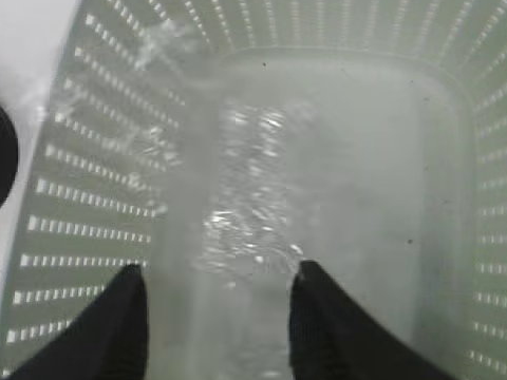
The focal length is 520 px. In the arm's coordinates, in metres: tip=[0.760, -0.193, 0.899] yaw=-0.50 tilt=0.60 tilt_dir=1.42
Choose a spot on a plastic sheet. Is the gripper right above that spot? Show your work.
Plastic sheet: at (244, 209)
Going straight down, the gripper lands at: (267, 259)
Gap right in the picture ≈ -0.010 m
Gap up in the picture ≈ 0.022 m
Picture right, in the arm's axes = (cos(yaw), sin(yaw)) = (cos(-0.50), sin(-0.50)) = (0.878, -0.479)
Picture up, in the arm's axes = (-sin(yaw), cos(yaw)) = (0.479, 0.878)
Move = gap right × picture right + gap up × picture up = -0.010 × (0.878, -0.479) + 0.022 × (0.479, 0.878) = (0.002, 0.024) m
Goal = tip + move = (0.760, -0.193) + (0.002, 0.024) = (0.762, -0.169) m
Distance to move = √(0.002² + 0.024²) = 0.024 m
Lined up (within 0.02 m)? 0.024 ≥ 0.02, so no
